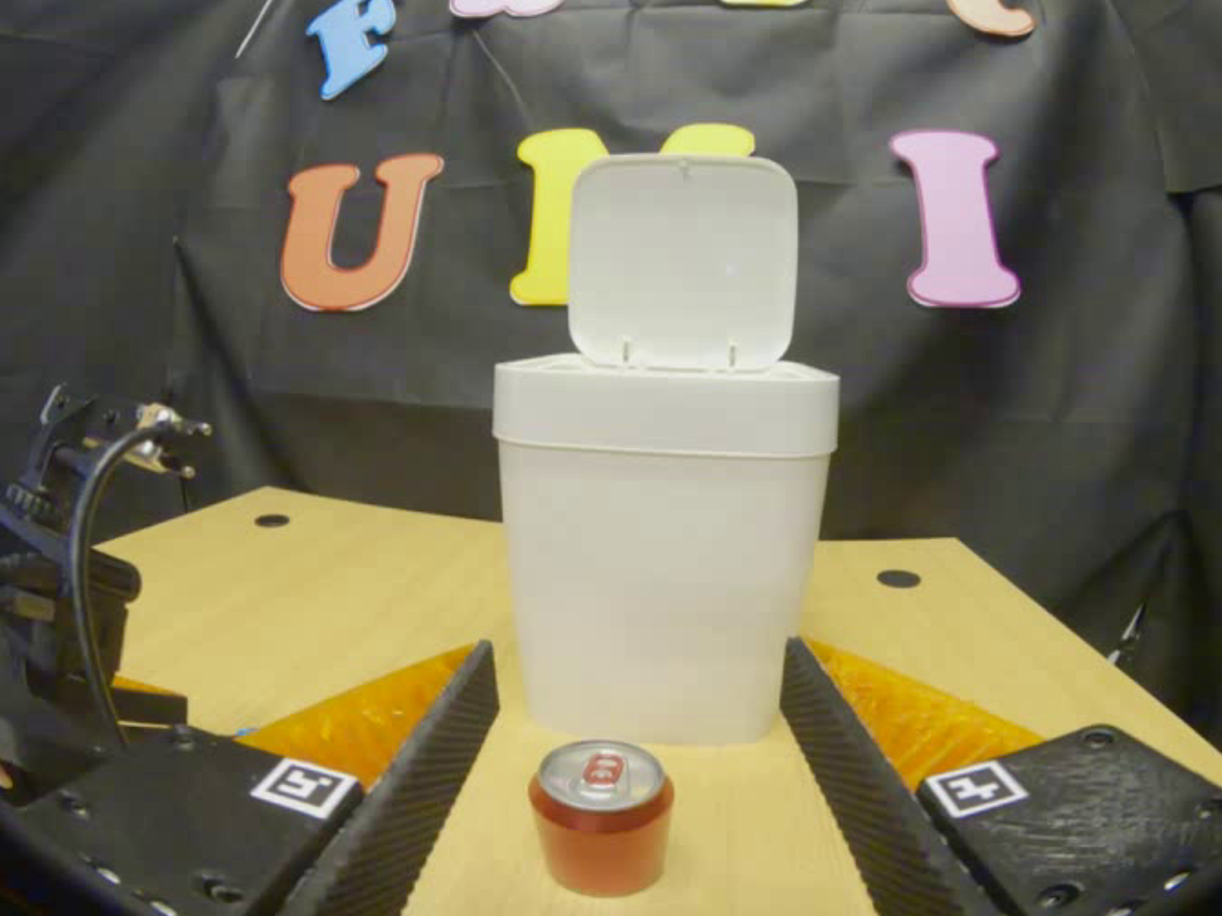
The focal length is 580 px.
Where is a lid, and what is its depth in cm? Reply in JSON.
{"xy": [683, 230], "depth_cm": 47.1}
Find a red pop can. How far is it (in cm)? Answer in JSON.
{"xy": [603, 785], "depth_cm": 20.0}
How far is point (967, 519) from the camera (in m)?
0.748
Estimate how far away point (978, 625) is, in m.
0.502
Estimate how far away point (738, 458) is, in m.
0.309
